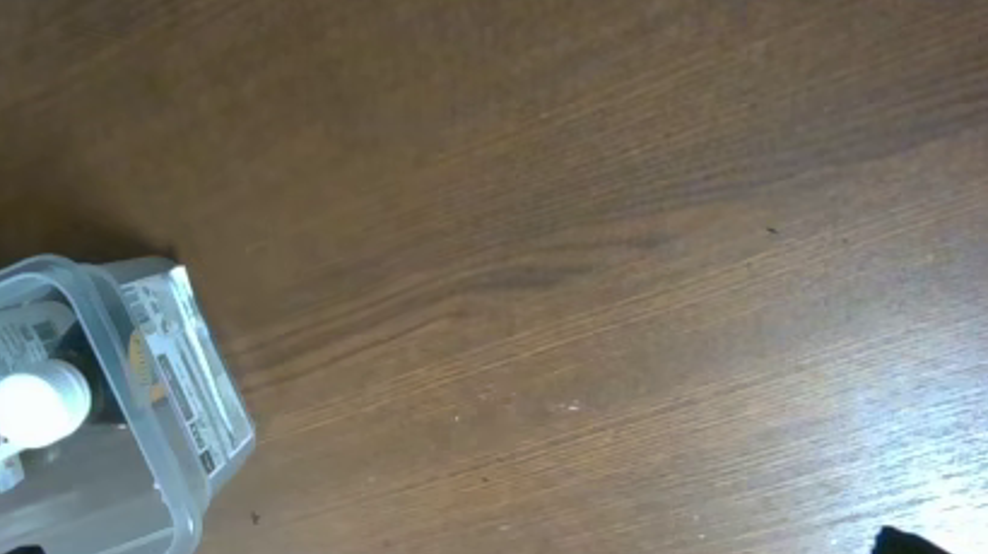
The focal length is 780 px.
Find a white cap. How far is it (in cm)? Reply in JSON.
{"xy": [39, 403], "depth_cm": 28.6}
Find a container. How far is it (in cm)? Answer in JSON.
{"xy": [109, 499], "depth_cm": 42.7}
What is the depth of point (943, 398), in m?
0.344
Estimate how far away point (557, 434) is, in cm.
37.7
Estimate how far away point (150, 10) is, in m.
0.369
